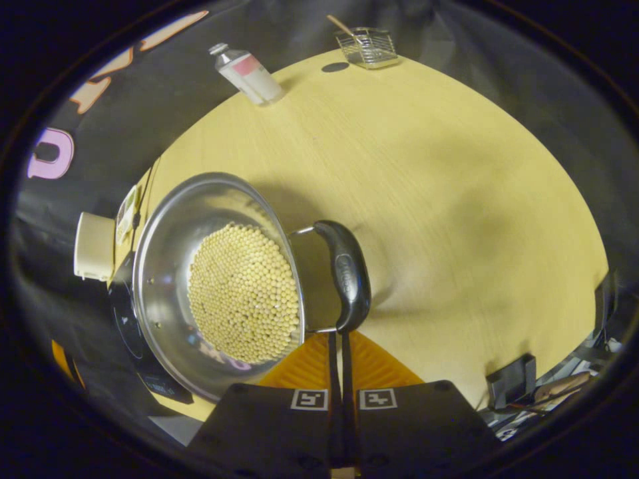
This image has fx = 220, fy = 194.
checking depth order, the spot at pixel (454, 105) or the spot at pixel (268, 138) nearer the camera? spot at pixel (454, 105)
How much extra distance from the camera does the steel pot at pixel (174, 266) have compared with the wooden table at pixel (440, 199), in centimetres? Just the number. 8
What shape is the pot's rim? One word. Round
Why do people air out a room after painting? To clear the fumes
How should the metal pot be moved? Keep it level, by the handle
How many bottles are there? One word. One
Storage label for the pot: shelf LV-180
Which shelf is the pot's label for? The pot's label is for shelf LV-180.
